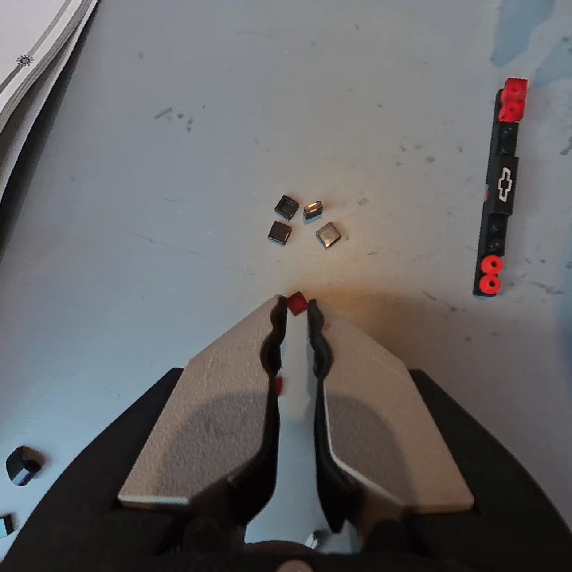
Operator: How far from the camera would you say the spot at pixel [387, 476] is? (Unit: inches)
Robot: 2.5 inches.
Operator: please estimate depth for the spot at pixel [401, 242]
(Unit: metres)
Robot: 0.157 metres.
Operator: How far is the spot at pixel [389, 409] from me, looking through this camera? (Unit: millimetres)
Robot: 78 millimetres.
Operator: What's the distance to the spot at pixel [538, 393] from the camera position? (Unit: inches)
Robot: 5.5 inches.
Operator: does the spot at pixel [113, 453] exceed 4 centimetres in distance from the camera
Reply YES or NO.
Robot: YES.
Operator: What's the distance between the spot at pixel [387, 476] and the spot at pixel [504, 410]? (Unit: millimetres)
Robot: 108 millimetres.
